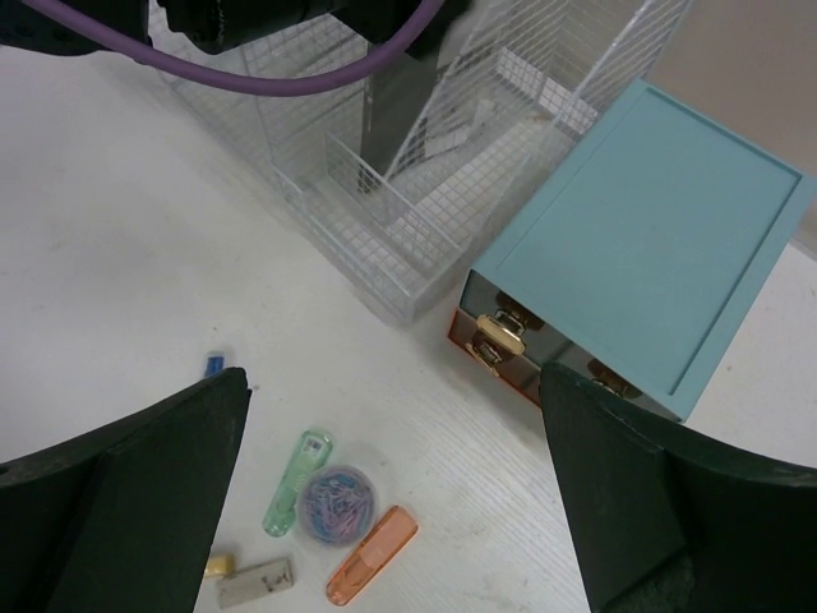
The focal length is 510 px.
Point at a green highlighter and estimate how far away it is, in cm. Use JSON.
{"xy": [296, 483], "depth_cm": 40.3}
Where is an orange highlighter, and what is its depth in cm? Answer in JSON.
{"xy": [372, 554], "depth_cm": 38.7}
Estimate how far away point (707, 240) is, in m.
0.351
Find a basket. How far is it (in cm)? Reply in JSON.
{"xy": [383, 243], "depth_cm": 50.4}
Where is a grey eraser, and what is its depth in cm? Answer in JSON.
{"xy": [255, 581], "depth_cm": 37.7}
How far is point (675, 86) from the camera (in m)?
0.528
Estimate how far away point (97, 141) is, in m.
0.537
